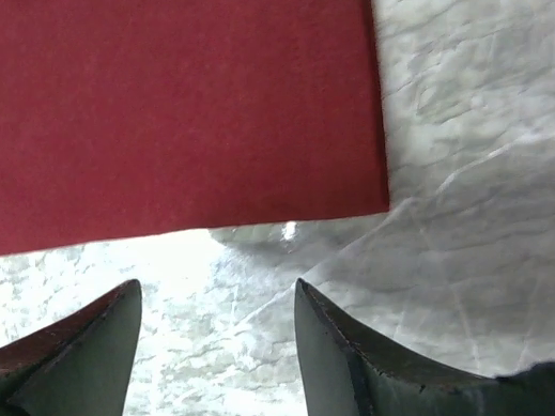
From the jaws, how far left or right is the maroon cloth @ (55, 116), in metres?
Left: 0.069 metres

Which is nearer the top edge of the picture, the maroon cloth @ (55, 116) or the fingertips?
The maroon cloth @ (55, 116)

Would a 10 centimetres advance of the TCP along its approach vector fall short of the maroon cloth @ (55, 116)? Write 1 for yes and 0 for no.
0

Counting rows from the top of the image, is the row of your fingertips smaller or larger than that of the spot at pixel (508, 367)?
Smaller

